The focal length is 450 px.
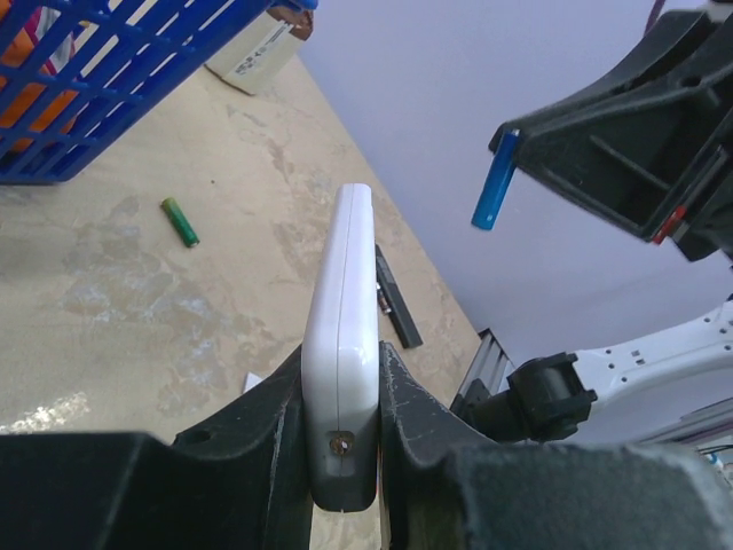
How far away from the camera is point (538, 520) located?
0.029m

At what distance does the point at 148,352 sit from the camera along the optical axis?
0.285 meters

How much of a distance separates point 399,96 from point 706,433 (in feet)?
2.508

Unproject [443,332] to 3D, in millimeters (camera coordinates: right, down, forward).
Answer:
(107, 83, 685)

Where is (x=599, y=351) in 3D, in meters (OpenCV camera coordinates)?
(0.256, 0.082, 0.504)

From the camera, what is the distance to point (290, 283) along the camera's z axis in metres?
0.444

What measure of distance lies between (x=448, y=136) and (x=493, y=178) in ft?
2.106

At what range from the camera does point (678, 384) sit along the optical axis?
738 millimetres

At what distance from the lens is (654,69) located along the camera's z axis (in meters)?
0.203

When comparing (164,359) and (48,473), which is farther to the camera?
(164,359)

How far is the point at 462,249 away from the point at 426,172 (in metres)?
0.154

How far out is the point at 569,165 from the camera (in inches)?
7.53

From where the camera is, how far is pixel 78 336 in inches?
10.05

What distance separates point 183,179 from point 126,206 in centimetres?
7.7

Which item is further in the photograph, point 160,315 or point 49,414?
point 160,315

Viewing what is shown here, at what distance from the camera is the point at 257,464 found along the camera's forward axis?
0.209ft

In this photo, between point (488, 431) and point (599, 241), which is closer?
point (488, 431)
